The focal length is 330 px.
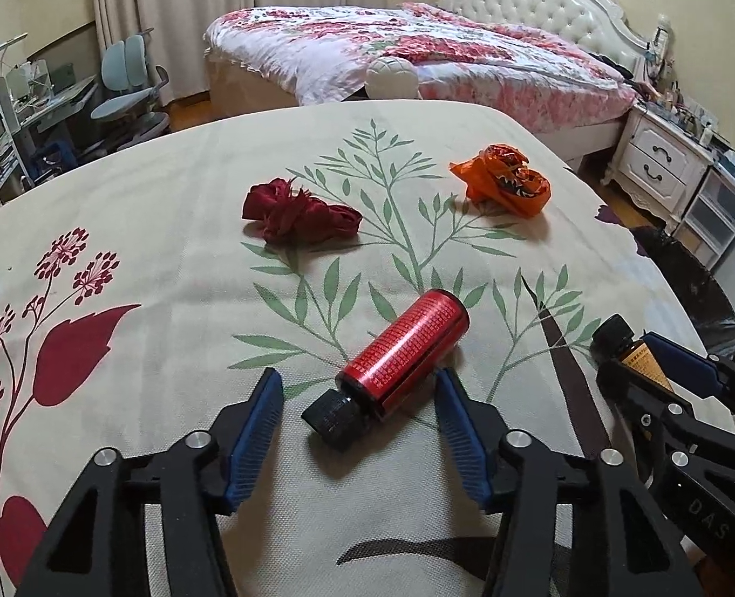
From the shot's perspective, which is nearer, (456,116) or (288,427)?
(288,427)

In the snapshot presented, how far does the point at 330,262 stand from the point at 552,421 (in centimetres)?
12.5

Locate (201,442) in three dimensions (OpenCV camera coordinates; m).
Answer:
(-0.041, 0.036, 0.070)

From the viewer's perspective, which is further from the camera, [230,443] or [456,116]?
[456,116]

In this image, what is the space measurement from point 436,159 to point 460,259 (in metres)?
0.109

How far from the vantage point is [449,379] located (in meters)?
0.109

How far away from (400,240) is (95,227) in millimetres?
221

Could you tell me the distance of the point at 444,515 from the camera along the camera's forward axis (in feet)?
0.309

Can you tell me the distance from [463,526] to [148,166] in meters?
0.333

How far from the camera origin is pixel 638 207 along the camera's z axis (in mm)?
1378

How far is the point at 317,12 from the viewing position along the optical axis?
1.405m

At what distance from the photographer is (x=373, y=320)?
0.142 m

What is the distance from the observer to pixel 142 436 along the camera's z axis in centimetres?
10.3

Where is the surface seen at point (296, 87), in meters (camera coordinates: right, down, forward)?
(-0.132, -0.399, 0.530)

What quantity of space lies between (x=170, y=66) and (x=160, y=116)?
1.823ft

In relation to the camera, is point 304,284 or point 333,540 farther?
point 304,284

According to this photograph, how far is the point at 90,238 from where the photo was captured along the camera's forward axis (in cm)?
17.6

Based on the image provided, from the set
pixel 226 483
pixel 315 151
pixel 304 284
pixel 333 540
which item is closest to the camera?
pixel 226 483

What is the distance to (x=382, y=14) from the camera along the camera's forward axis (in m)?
1.561

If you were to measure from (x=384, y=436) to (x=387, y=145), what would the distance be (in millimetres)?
215

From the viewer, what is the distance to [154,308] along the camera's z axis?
142 millimetres

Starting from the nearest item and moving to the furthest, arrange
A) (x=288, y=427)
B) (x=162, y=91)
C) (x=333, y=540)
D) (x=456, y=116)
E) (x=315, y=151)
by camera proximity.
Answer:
(x=333, y=540) → (x=288, y=427) → (x=315, y=151) → (x=456, y=116) → (x=162, y=91)

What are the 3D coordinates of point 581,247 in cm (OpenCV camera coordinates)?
(14.0, -3.2, 18.3)
